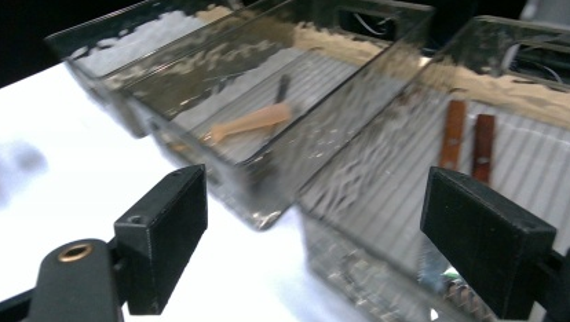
The range from the camera to pixel x=160, y=61 is 29 centimeters.
Of pixel x=449, y=247 and pixel x=149, y=127, the one in front from the camera's view is pixel x=449, y=247.
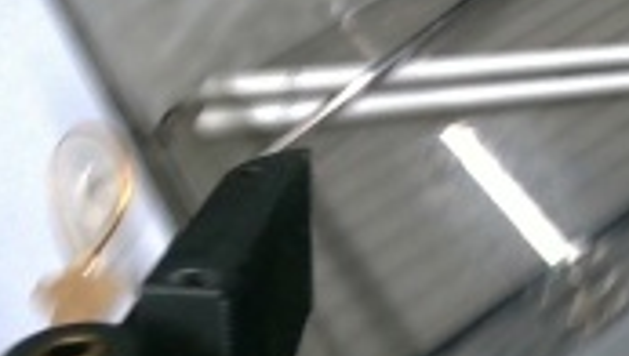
The range from the camera to pixel x=369, y=9 is 30 centimeters.
Of pixel x=496, y=96 and pixel x=598, y=248, the one in front from the camera's view is pixel x=598, y=248.
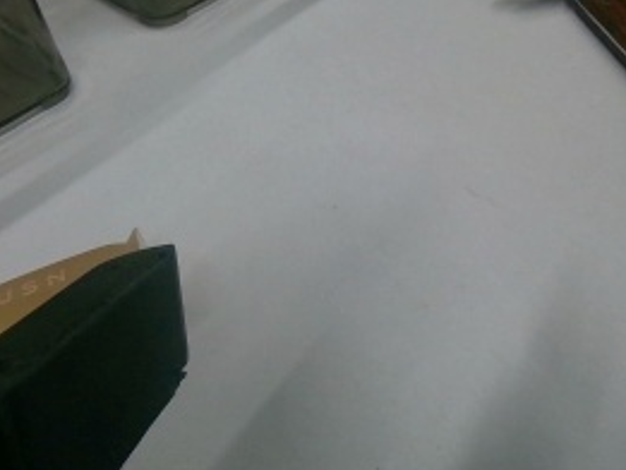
The range from the camera to pixel x=471, y=207 is 15 centimeters.
Of pixel x=490, y=44 and pixel x=358, y=360, the one in front from the camera's view is pixel x=358, y=360.
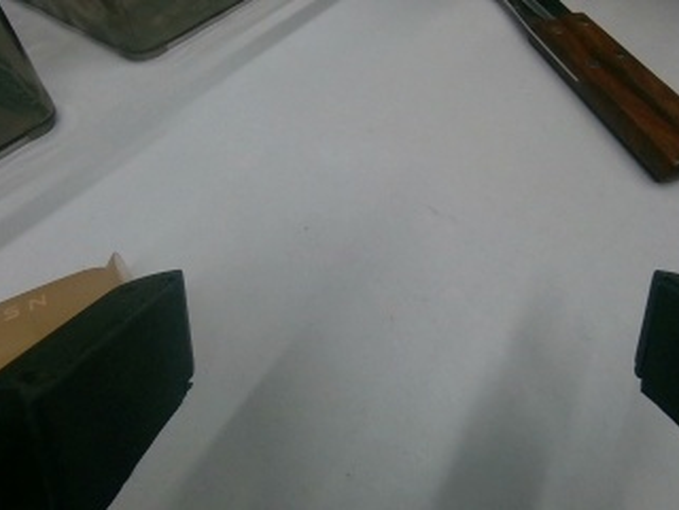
The range from the camera to pixel x=336, y=430 is 11 centimeters.
Of pixel x=257, y=222 and pixel x=130, y=304, the one in front from the camera's view is pixel x=130, y=304.
